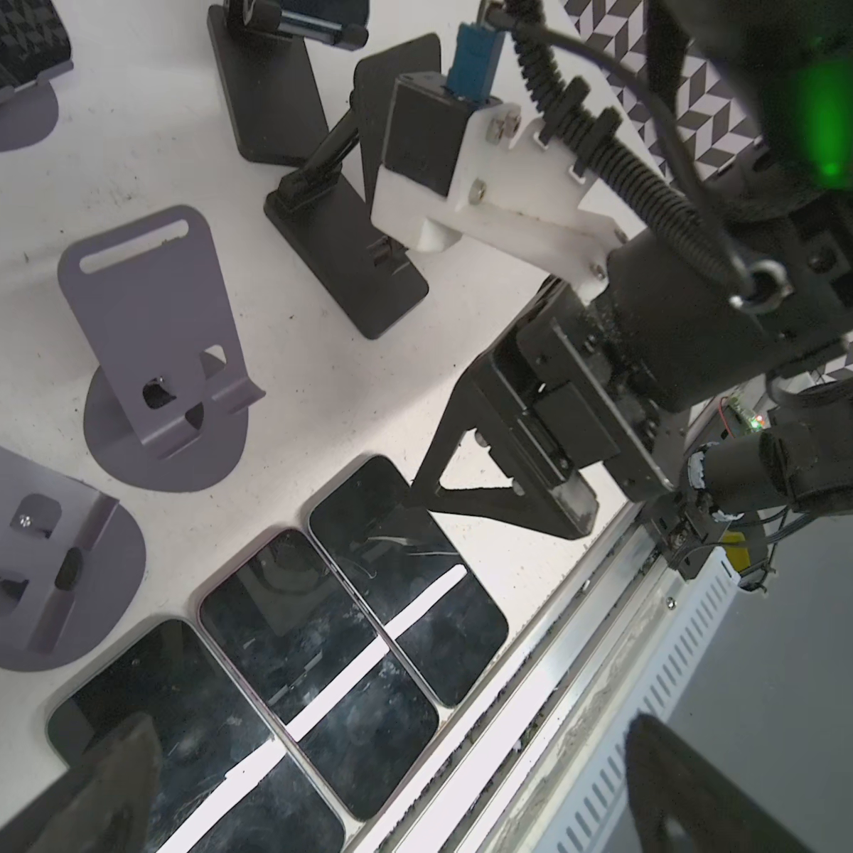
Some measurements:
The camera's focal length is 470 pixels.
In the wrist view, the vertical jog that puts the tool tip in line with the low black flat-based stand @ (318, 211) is 0.081 m up.
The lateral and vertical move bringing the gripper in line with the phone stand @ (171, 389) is 0.090 m to the left and 0.016 m up.
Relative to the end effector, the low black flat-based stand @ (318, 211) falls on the left.
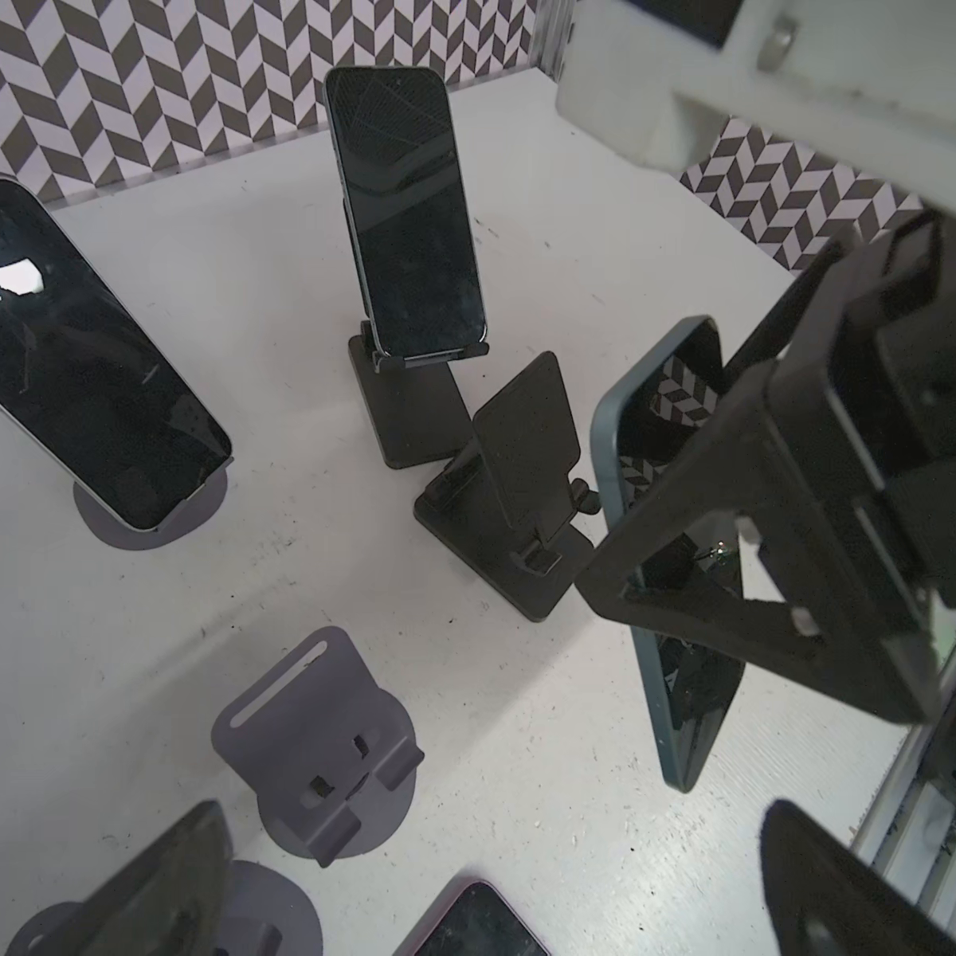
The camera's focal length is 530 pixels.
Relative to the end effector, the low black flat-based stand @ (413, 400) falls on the left.
